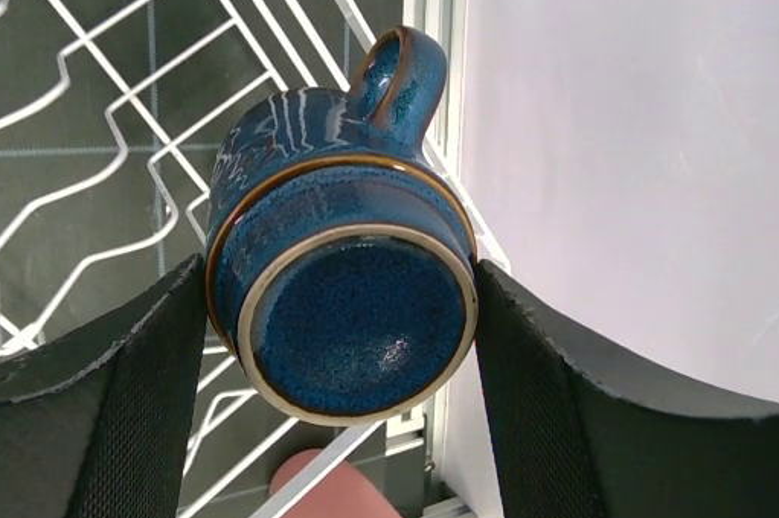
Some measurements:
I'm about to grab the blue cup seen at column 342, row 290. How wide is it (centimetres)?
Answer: 5.7 centimetres
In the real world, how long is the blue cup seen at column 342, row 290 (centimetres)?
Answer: 8.5 centimetres
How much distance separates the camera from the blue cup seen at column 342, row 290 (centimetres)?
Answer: 11.8 centimetres
